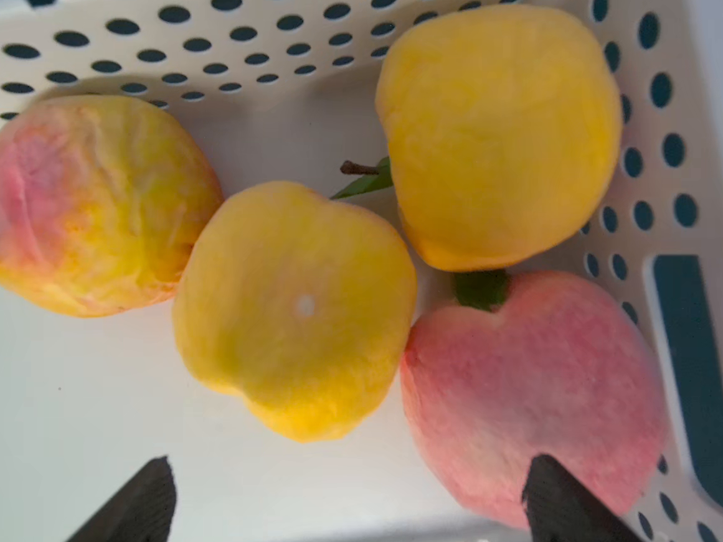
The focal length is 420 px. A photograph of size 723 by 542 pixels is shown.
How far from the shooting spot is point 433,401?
12.6 cm

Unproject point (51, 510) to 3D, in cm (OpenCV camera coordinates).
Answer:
(-13.4, 9.6, 17.9)

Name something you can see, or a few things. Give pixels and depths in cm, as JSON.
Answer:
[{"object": "pink peach", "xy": [533, 391], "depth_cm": 11.9}, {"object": "white basket", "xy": [197, 28], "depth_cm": 11.9}]

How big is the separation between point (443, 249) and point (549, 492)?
6.3 cm

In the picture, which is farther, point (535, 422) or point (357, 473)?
point (357, 473)

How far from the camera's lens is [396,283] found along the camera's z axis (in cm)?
12.3

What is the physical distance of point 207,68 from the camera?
5.48 inches

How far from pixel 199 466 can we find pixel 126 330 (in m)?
0.063

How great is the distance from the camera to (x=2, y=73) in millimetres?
121

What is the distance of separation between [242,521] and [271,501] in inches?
0.58

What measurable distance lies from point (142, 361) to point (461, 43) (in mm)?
167

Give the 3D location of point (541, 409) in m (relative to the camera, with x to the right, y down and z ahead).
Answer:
(0.049, 0.035, 0.118)

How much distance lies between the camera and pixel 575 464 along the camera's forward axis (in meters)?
0.118

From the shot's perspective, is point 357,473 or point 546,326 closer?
point 546,326

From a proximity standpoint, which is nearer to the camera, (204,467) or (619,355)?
(619,355)

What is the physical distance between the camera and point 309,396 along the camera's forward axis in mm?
117

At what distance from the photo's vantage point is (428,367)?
0.417 feet

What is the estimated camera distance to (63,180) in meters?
0.117
